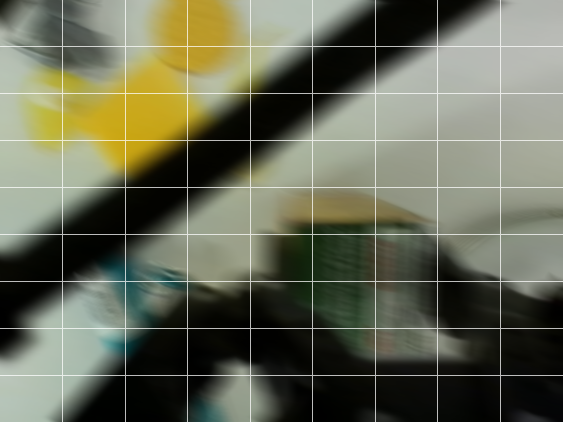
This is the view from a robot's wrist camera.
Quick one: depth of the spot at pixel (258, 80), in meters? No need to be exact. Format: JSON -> {"answer_m": 0.26}
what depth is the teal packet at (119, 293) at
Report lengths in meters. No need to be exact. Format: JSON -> {"answer_m": 0.25}
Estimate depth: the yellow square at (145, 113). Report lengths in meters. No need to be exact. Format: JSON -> {"answer_m": 0.26}
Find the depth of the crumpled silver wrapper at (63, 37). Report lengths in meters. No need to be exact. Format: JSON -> {"answer_m": 0.24}
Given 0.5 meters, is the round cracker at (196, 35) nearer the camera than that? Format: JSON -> {"answer": true}
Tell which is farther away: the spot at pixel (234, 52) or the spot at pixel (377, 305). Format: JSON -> {"answer": "spot at pixel (234, 52)"}
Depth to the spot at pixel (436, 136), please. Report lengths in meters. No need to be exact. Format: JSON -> {"answer_m": 0.26}
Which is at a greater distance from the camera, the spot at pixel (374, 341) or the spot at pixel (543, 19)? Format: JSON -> {"answer": "spot at pixel (543, 19)"}
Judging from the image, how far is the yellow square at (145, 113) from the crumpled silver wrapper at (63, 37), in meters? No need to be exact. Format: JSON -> {"answer_m": 0.06}
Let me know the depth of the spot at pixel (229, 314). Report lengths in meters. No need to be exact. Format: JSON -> {"answer_m": 0.12}
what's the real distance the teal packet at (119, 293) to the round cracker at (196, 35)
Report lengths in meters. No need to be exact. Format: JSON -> {"answer_m": 0.16}
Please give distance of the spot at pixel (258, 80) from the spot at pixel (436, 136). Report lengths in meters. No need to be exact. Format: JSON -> {"answer_m": 0.11}
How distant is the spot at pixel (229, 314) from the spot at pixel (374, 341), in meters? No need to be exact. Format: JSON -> {"answer_m": 0.06}
